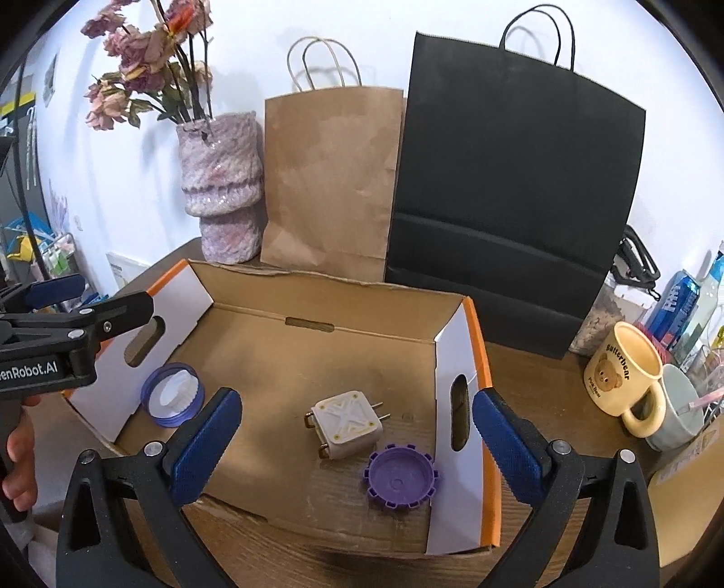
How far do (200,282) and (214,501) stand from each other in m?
0.250

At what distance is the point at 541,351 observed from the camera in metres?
0.284

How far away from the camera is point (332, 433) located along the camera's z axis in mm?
178

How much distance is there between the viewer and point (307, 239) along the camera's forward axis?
1.206 ft

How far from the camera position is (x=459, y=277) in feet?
0.924

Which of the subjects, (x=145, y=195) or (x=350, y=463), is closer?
(x=350, y=463)

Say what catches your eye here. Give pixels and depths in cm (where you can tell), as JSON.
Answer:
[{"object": "purple toothed cap", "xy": [401, 480], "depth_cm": 17.0}, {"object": "box floor", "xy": [272, 362], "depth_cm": 26.4}, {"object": "lid", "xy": [150, 398], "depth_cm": 20.3}, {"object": "cream plug adapter", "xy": [346, 423], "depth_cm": 18.5}, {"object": "yellow bear mug", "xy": [625, 376]}]

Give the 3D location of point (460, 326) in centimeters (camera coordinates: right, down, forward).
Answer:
(9.4, 1.8, 24.3)

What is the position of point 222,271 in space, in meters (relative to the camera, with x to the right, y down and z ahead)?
(-0.155, -0.041, 0.291)

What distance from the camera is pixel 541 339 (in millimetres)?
278

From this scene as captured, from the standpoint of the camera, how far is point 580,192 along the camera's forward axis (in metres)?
0.183

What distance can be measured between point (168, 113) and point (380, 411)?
473 mm

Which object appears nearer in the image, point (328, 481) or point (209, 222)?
point (328, 481)

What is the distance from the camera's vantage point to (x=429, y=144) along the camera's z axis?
0.220 m

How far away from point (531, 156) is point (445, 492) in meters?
0.285

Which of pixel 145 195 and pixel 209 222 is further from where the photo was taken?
pixel 145 195

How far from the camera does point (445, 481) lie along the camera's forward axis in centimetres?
16.0

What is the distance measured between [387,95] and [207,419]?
33.1 cm
